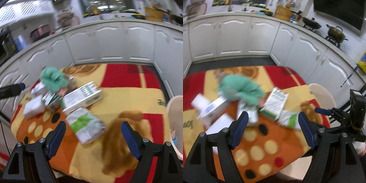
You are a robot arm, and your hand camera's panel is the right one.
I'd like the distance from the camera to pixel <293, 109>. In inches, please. 11.4 inches
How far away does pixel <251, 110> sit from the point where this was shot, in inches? 8.0 inches
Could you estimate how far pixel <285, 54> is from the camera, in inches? 44.5 inches
